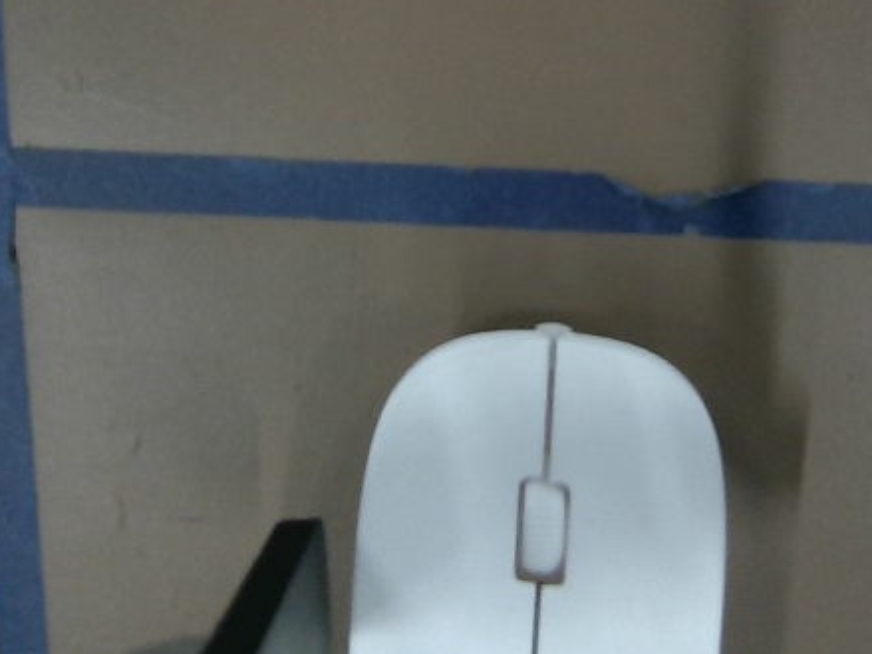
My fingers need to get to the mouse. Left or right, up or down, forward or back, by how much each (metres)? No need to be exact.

0.01 m left, 0.01 m up and 0.02 m back.

